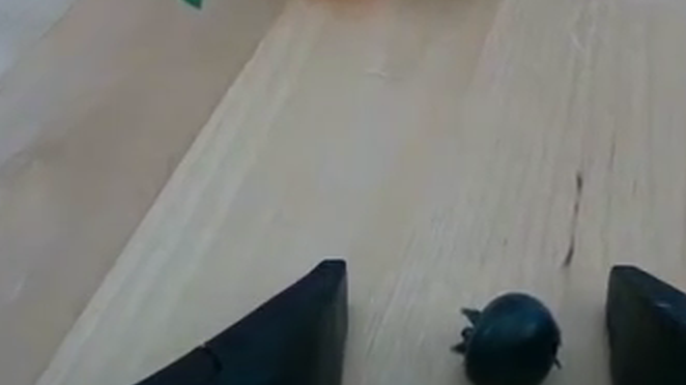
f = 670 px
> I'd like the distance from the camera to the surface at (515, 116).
approximately 11.9 cm
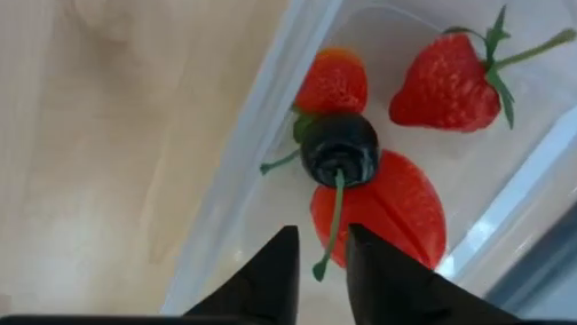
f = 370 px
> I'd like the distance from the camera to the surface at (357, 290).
approximately 7.3 cm
